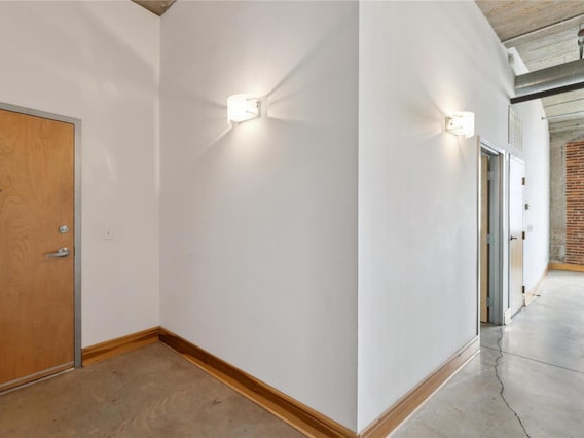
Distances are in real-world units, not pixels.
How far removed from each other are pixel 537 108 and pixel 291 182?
5.85 metres

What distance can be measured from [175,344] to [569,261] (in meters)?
8.95

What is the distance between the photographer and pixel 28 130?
7.92 ft

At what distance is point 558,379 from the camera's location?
248 cm

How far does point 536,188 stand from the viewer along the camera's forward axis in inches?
218

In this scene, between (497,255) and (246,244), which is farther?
(497,255)

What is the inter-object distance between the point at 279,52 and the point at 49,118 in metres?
1.98

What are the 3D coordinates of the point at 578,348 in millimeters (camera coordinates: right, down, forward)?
(2852, 1286, 3081)

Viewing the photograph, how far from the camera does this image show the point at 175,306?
3.02 m

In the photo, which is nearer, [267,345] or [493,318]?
[267,345]

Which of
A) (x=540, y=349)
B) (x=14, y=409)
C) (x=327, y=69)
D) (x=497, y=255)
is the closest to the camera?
(x=327, y=69)

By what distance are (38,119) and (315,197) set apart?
236 centimetres

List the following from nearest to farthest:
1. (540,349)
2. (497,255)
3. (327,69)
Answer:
(327,69)
(540,349)
(497,255)

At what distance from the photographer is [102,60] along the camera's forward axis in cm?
282

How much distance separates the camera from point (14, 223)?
2.35m

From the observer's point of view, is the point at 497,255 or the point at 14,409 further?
the point at 497,255

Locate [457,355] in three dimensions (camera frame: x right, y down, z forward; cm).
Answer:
(140, 116, 262)

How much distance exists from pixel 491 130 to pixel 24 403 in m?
4.87

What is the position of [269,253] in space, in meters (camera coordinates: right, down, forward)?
(-0.15, 0.23, 2.08)

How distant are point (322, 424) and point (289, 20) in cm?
246

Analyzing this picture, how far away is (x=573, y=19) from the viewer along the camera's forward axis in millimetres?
3258

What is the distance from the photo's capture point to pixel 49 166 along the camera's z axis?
252 centimetres

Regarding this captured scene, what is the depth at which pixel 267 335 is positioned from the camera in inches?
83.0
